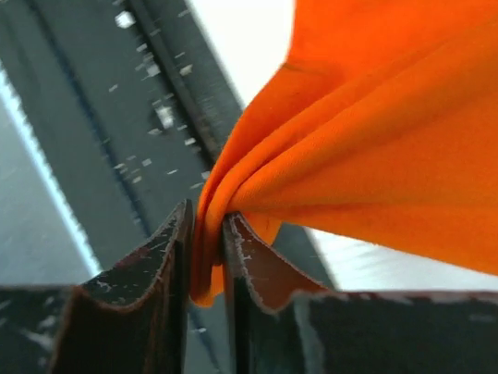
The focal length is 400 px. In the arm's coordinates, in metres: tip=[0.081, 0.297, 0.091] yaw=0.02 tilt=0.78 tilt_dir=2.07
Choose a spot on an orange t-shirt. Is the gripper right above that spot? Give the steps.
Orange t-shirt: pixel (454, 133)
Going straight down, the gripper lands at: (271, 165)
Error right in the image ≈ 0.087 m
Error up in the image ≈ 0.024 m
Image right, in the arm's axes = (cos(yaw), sin(yaw)) = (cos(0.02), sin(0.02)) = (1.000, 0.020)
Image up, in the arm's axes = (-sin(yaw), cos(yaw)) = (-0.020, 1.000)
Move = error right × image right + error up × image up = 0.087 × (1.000, 0.020) + 0.024 × (-0.020, 1.000) = (0.087, 0.026) m
Target = tip + move = (0.081, 0.297) + (0.087, 0.026) = (0.168, 0.323) m
Distance to move = √(0.087² + 0.026²) = 0.091 m
Lined up (within 0.02 m)? 0.091 ≥ 0.02, so no
